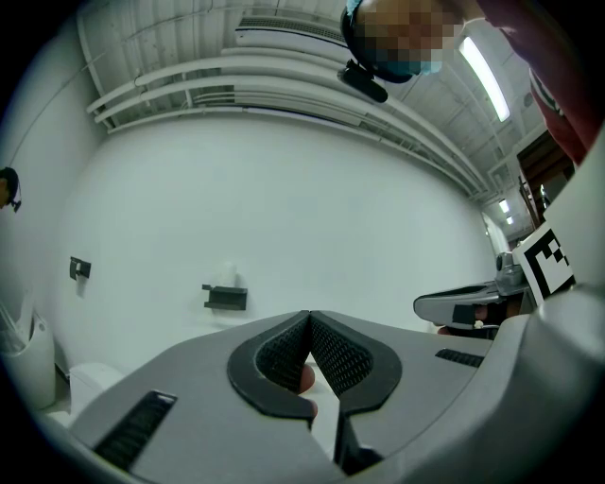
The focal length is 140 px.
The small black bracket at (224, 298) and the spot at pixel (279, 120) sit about 144 centimetres from each other.
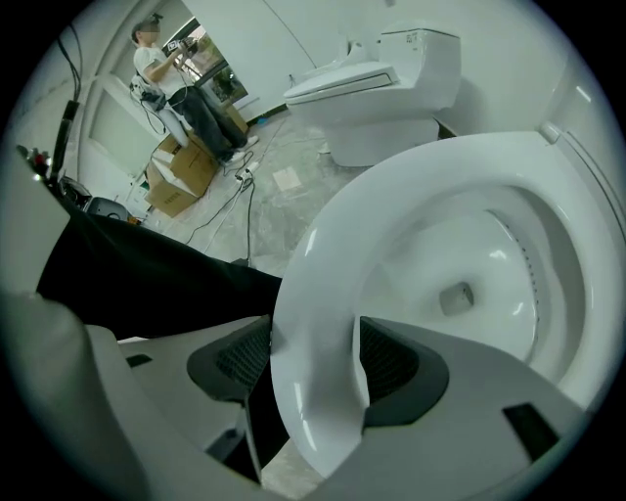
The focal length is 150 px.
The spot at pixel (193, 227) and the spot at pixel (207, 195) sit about 33 centimetres from each other.
